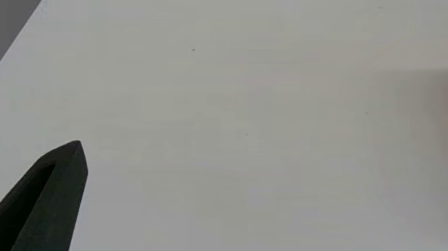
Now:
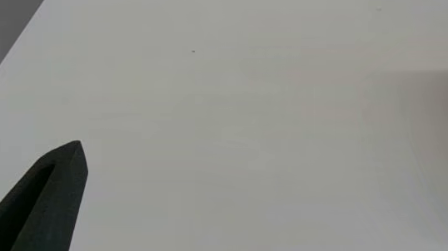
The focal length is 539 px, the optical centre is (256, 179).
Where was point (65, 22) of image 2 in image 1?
[64, 20]
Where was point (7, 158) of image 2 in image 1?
[6, 157]
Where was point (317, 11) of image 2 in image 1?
[318, 9]
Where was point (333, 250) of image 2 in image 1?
[334, 250]
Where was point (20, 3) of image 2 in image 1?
[19, 1]
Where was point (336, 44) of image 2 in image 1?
[337, 43]
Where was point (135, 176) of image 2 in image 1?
[134, 175]
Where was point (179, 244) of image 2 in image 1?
[179, 244]
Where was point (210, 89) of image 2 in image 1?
[210, 88]
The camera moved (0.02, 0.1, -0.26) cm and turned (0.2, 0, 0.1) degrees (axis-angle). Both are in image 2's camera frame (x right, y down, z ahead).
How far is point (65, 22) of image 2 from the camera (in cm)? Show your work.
Match in image 1: (64, 20)
Lens distortion: small
Without the rotation = (64, 20) rotated by (-0.2, 0, -0.1) degrees = (64, 22)
Parallax in x = 64 − 65 = -1 px, too small to triangulate
Depth by eye ≈ 54.8 cm
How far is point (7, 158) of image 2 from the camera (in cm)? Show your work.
Match in image 1: (6, 157)
Lens distortion: small
Without the rotation = (6, 157) rotated by (-0.2, 0, -0.1) degrees = (6, 159)
Parallax in x = 6 − 7 = -1 px, too small to triangulate
Depth by eye ≈ 40.3 cm
